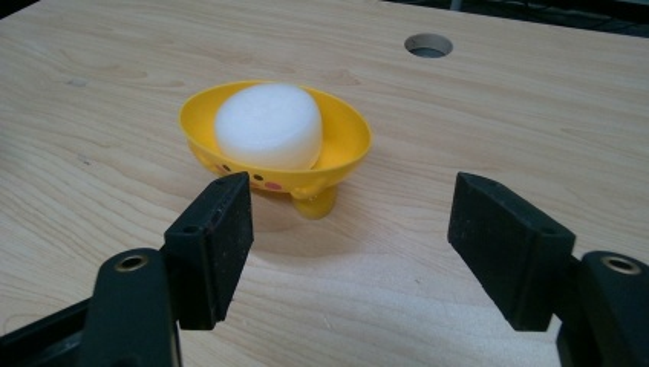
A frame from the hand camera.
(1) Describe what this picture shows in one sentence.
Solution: A smooth, white, rounded object sits in a yellow bowl on a light wooden table, with two black gripper fingers in the foreground.
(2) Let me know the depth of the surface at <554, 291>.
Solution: Around 2.8 in
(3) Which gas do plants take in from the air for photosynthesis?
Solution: Plants take in carbon dioxide for photosynthesis.
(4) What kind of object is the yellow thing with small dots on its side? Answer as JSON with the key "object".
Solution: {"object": "bowl"}
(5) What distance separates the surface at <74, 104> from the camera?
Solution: Around 12.7 in
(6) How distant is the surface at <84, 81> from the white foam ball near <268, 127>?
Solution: Around 11.0 in
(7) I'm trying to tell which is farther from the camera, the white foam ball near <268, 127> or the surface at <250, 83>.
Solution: The surface at <250, 83>
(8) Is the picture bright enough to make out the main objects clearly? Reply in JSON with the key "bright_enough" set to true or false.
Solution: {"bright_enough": true}
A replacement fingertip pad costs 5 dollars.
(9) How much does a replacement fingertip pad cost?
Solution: A replacement fingertip pad costs 5 dollars.
